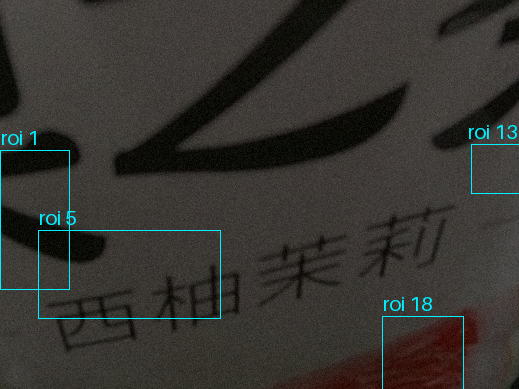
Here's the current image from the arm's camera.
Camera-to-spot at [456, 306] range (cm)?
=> 7.2
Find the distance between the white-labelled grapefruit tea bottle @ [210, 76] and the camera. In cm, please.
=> 5.1
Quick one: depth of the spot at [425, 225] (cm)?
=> 6.4
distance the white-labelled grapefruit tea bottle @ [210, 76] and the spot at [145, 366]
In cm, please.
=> 3.1
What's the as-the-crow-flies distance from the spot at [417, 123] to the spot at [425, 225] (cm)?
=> 1.1
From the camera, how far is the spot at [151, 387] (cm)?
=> 7.0
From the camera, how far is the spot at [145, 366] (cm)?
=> 6.8
